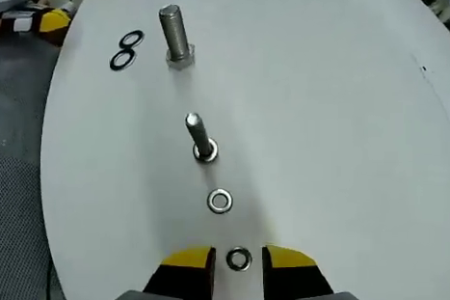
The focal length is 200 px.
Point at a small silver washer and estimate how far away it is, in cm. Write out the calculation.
Pixel: (219, 209)
Opposite edges: (207, 201), (232, 201)
Size in the image = 232 - 207 = 25 px
Physical size ≈ 1.9 cm
Distance from the camera = focal length × physical size / size in the image = 200 × 1.9 / 25 = 15.2 cm
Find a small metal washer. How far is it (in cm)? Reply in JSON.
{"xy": [238, 250], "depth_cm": 14.2}
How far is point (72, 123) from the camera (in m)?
0.18
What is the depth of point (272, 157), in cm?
16.2
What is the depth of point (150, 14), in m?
0.23
